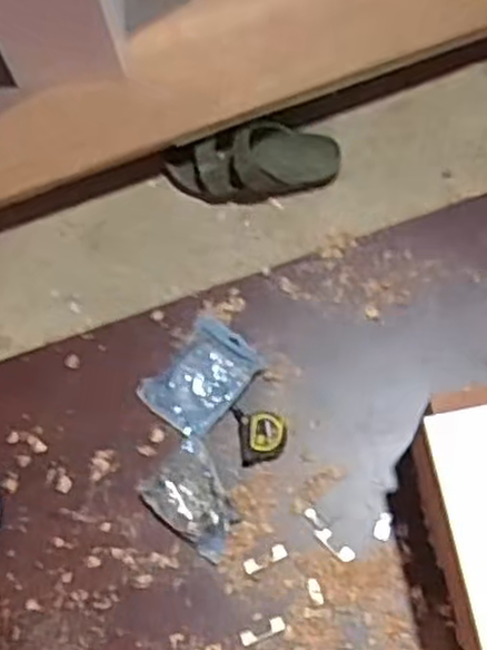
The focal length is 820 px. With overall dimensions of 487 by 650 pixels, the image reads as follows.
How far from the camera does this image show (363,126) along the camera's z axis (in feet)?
4.755

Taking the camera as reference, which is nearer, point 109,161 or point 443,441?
point 443,441

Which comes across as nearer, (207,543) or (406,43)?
(207,543)

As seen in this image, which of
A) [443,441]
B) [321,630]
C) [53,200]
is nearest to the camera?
[443,441]

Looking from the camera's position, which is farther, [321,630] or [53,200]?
[53,200]

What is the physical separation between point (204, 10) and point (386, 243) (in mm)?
489

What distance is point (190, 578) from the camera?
1.174 metres

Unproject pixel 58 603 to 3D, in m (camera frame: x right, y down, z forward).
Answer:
(-0.273, 0.410, 1.182)

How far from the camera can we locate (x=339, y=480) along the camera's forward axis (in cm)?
121.4

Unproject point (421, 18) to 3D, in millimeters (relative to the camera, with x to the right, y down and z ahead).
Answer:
(298, -499, 1429)

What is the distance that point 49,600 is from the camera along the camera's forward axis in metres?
1.185

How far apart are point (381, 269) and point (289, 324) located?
174 mm

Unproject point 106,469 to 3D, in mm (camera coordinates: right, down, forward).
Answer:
(-211, 224, 1260)

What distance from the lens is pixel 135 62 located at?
1395 millimetres

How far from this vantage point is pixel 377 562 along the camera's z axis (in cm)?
116.1

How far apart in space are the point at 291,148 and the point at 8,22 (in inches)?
18.41

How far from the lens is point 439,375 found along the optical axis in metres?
1.262

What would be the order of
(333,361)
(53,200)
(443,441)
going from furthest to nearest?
(53,200) → (333,361) → (443,441)

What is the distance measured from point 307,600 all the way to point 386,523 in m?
0.162

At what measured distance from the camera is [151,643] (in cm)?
114.5

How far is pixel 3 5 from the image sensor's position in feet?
4.244

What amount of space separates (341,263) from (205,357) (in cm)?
27.2

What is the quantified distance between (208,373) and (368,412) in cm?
25.3
